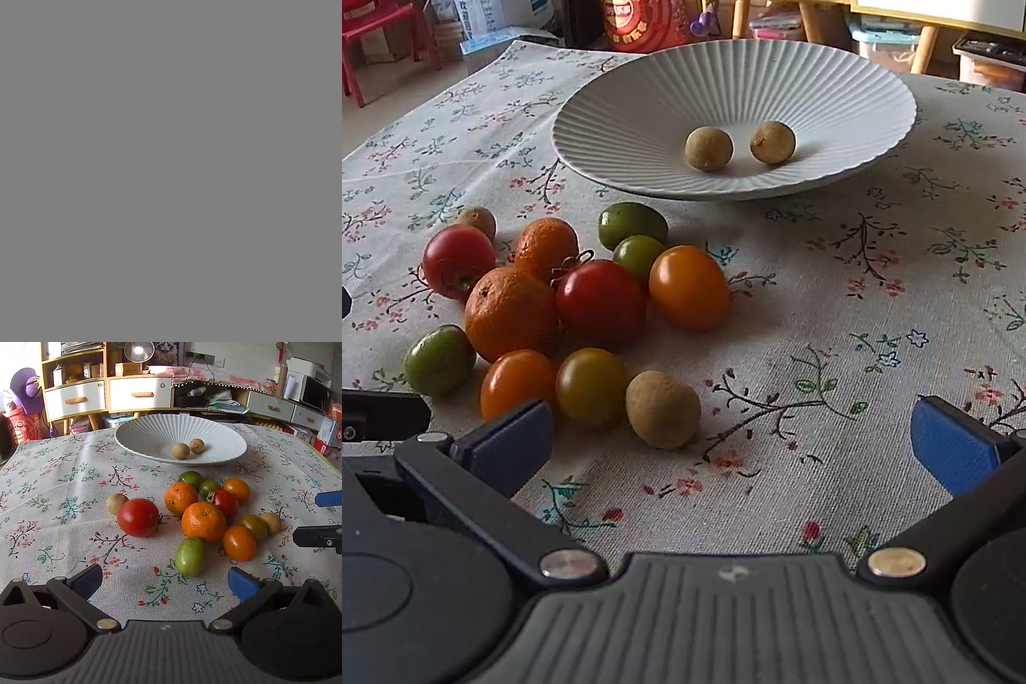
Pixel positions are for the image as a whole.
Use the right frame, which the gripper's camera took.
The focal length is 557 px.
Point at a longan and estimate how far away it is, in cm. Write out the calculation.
Location: (663, 408)
Endpoints: (663, 372), (663, 449)
Apparent span = 449 - 372 = 77 px
Actual span ~ 2.6 cm
Depth = focal length * actual span / apparent span = 557 * 2.6 / 77 = 18.8 cm
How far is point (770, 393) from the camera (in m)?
0.195
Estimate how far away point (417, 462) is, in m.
0.073
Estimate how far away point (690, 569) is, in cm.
5.6
